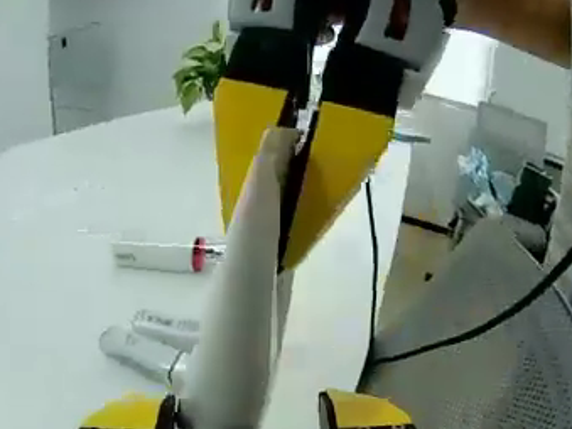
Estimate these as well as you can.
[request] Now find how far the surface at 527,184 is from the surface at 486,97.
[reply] About 0.94 m
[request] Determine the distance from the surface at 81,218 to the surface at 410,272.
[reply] About 1.79 m
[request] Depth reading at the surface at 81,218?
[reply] About 0.54 m
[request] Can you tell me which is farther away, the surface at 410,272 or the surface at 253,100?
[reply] The surface at 410,272
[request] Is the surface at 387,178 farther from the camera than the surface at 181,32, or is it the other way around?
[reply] The surface at 181,32
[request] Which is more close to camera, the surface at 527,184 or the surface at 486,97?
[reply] The surface at 527,184
